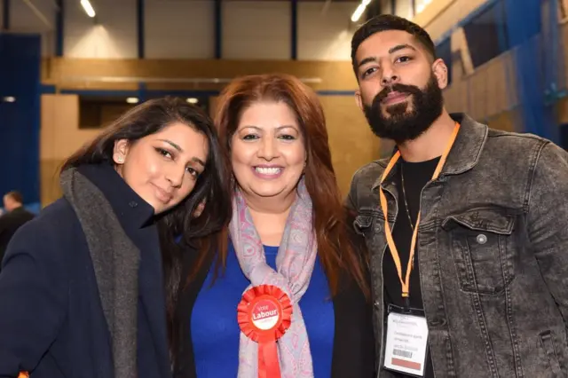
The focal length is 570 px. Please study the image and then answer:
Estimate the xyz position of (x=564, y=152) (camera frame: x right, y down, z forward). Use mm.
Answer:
(811, -106, 1646)

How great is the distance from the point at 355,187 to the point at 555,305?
840 millimetres

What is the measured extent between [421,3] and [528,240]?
4525 mm

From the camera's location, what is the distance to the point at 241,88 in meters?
1.94

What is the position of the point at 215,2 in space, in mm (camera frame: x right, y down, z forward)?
(-942, -2559, 7805)

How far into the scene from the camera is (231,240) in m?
1.96

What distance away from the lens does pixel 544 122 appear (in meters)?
3.43

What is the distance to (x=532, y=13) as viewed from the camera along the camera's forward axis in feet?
11.6

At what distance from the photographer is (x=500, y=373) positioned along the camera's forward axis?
1.58 metres

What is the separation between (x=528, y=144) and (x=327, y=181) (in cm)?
68

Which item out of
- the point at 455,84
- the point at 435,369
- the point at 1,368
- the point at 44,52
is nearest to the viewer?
the point at 1,368

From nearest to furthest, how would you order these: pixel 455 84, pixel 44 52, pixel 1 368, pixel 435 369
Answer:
1. pixel 1 368
2. pixel 435 369
3. pixel 455 84
4. pixel 44 52

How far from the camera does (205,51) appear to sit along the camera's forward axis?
308 inches

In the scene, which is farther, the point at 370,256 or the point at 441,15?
the point at 441,15

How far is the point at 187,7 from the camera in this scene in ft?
25.6

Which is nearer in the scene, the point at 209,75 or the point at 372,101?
the point at 372,101

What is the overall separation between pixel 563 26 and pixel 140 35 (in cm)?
580

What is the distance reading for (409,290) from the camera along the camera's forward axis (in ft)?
5.69

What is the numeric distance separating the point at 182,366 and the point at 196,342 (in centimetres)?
9

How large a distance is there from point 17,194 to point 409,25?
605cm

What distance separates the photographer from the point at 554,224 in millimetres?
1531

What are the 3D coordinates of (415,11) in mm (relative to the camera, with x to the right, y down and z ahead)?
(1277, -1715, 5520)

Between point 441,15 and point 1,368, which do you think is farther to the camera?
point 441,15
